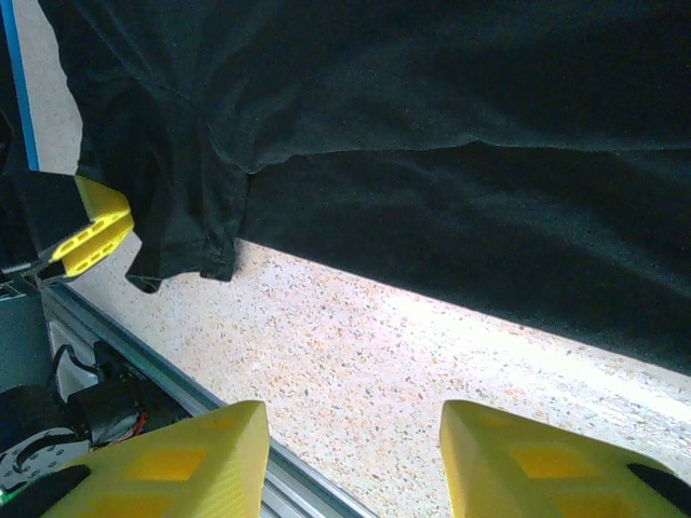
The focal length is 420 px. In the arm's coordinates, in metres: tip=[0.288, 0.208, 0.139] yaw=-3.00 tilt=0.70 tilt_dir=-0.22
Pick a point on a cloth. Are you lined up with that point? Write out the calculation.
Cloth: pixel (478, 155)
Spot straight below the gripper: (523, 290)
Offset right in the image ≈ -0.024 m
Offset up in the image ≈ 0.059 m
Image right, in the arm's axes = (cos(yaw), sin(yaw)) = (cos(-3.00), sin(-3.00)) = (-0.990, -0.141)
Image up, in the arm's axes = (-sin(yaw), cos(yaw)) = (0.141, -0.990)
Move = offset right × image right + offset up × image up = -0.024 × (-0.990, -0.141) + 0.059 × (0.141, -0.990) = (0.032, -0.055) m
Target = tip + move = (0.288, 0.208) + (0.032, -0.055) = (0.320, 0.153) m
Length of the move = √(0.032² + (-0.055)²) = 0.064 m
Lined up (within 0.02 m)? 0.064 ≥ 0.02, so no
